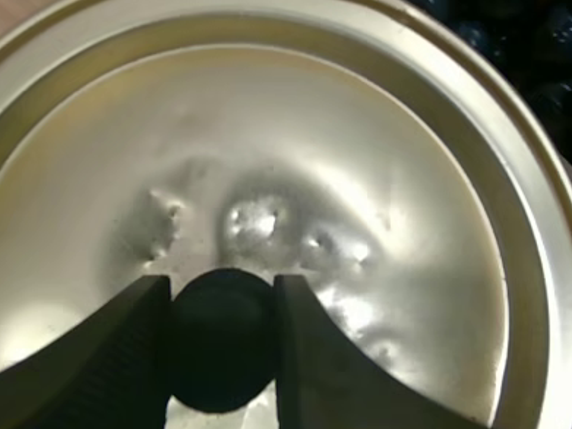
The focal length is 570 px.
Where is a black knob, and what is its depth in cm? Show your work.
Pixel: (223, 316)
Opposite edges: (220, 270), (220, 413)
Size in the image = 413 - 270 = 143 px
Physical size ≈ 2.9 cm
Distance = focal length · physical size / size in the image = 570 · 2.9 / 143 = 11.6 cm
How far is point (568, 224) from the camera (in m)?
0.134
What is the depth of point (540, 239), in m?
0.135
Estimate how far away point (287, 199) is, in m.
0.138
